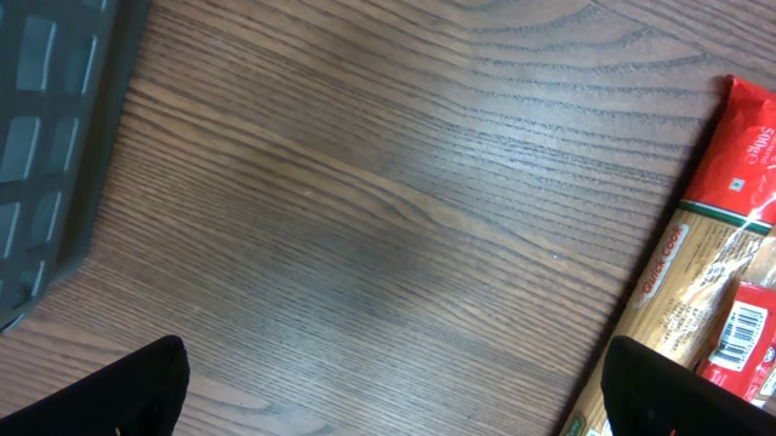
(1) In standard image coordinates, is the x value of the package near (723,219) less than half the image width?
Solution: no
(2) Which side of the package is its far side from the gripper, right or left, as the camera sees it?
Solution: right
